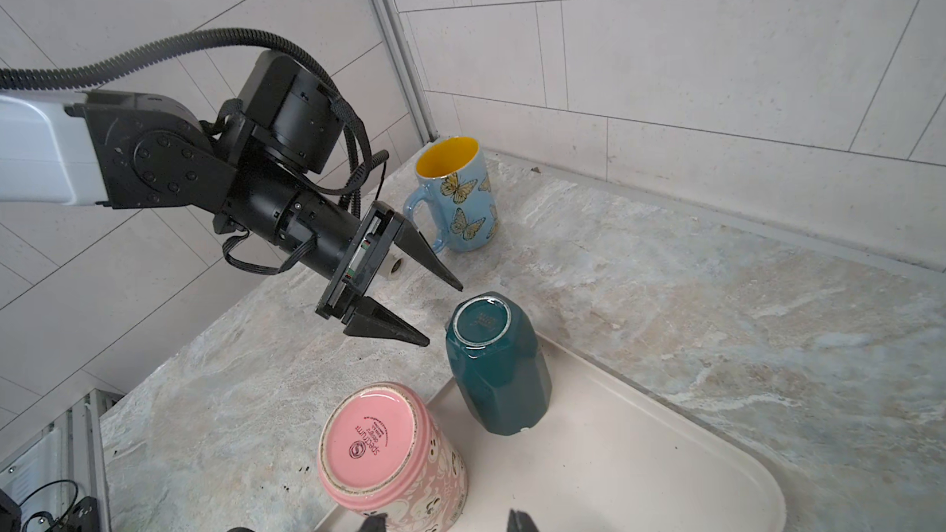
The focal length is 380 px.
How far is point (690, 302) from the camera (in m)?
0.384
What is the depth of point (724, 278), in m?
0.388
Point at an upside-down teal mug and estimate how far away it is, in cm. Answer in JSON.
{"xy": [501, 374], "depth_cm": 30.0}
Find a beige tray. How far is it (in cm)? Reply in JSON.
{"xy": [659, 482], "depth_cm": 30.1}
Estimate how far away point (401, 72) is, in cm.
72.1
